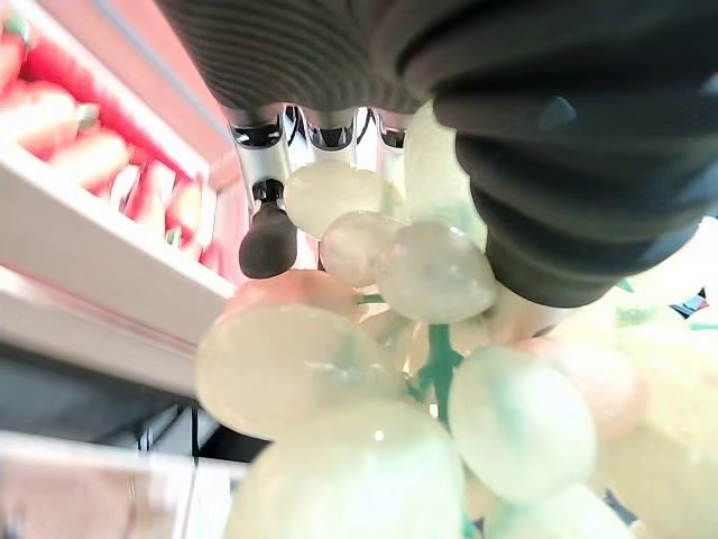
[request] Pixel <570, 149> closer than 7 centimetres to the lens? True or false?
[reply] true
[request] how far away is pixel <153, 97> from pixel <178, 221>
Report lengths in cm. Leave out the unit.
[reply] 21.7
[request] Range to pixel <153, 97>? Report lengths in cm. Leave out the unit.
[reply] 48.0
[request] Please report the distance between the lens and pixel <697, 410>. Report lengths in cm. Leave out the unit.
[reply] 6.8
